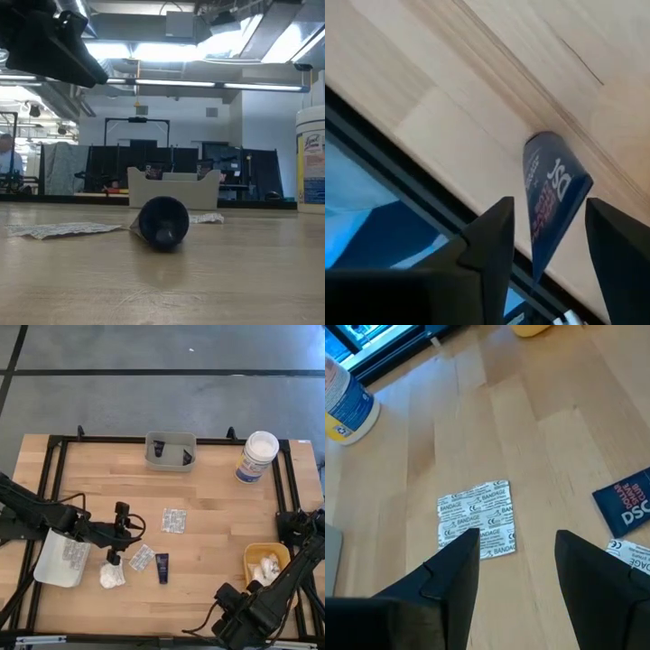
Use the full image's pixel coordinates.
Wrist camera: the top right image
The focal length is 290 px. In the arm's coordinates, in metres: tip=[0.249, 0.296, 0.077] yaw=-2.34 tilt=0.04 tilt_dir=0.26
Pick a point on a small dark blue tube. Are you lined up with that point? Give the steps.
Small dark blue tube: at (552, 198)
Going straight down, the gripper lands at: (554, 210)
Offset right in the picture: about -0.001 m
Offset up in the picture: about 0.002 m
Picture right, in the arm's axes = (cos(yaw), sin(yaw)) = (cos(-2.34), sin(-2.34)) = (-0.696, -0.718)
Picture up, in the arm's axes = (-sin(yaw), cos(yaw)) = (0.718, -0.696)
Move = offset right * picture right + offset up * picture up = -0.001 * (-0.696, -0.718) + 0.002 * (0.718, -0.696) = (0.002, -0.001) m
New position = tip + move = (0.249, 0.296) + (0.002, -0.001) = (0.251, 0.295) m
Distance to move = sqrt(0.002^2 + (-0.001)^2) = 0.002 m
Lined up (within 0.02 m)? 0.002 < 0.02, so yes
